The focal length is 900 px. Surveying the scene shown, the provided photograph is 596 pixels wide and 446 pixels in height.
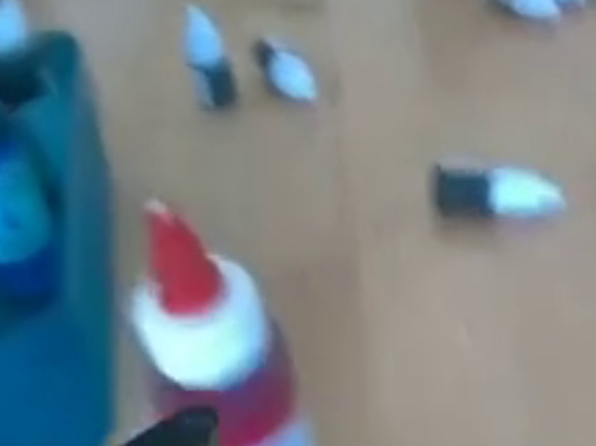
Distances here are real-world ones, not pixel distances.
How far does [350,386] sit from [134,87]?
246 mm

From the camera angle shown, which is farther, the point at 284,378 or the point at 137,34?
the point at 137,34

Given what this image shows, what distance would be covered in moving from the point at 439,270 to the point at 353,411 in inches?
2.78

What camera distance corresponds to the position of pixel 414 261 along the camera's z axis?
13.14 inches

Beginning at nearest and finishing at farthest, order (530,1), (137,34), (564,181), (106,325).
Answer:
1. (106,325)
2. (564,181)
3. (530,1)
4. (137,34)

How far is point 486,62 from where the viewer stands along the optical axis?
435mm

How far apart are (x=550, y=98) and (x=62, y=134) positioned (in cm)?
21.0

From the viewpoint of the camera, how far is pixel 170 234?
0.182 m

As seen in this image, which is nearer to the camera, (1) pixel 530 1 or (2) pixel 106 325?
(2) pixel 106 325

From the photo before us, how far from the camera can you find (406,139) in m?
0.396

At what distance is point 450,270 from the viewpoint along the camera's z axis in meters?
0.326

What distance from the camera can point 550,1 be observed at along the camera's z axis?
1.477 feet

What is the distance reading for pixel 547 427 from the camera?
26.0 centimetres

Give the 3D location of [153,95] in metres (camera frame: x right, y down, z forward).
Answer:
(-0.072, -0.064, 0.467)

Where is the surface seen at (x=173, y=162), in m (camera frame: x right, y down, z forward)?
(-0.056, -0.027, 0.416)

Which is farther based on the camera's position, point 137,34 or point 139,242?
point 137,34

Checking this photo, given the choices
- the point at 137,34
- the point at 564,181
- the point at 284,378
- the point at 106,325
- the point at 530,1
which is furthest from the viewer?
the point at 137,34

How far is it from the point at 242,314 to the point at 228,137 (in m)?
0.238

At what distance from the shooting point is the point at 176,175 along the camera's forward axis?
40.8cm

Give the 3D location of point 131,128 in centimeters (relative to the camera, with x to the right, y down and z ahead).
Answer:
(-8.0, -4.5, 44.7)

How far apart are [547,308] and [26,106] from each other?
205 millimetres

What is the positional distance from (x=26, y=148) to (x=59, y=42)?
5.4 centimetres

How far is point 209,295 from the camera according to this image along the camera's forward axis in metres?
0.190
